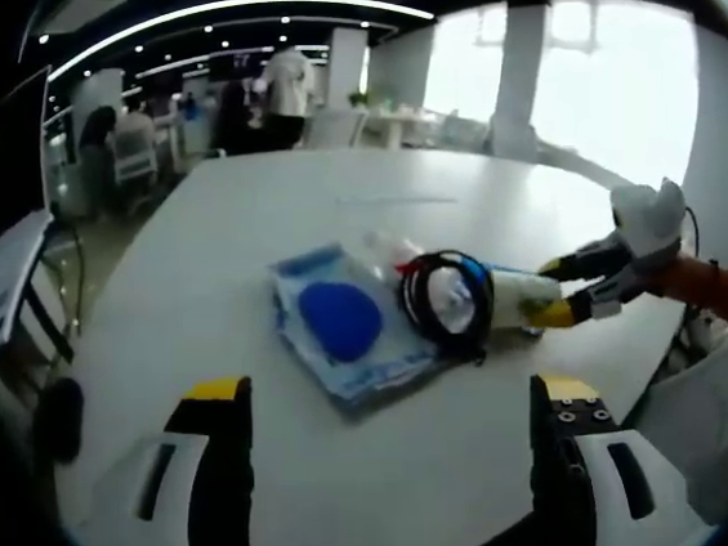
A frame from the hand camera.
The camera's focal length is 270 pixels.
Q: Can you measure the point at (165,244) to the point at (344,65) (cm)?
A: 571.8 cm
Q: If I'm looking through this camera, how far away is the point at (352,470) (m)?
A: 0.164 m
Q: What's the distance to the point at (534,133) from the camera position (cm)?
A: 139.0 cm
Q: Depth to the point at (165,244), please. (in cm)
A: 39.3 cm
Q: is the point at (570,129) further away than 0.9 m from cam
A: yes
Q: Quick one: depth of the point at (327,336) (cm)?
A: 25.7 cm
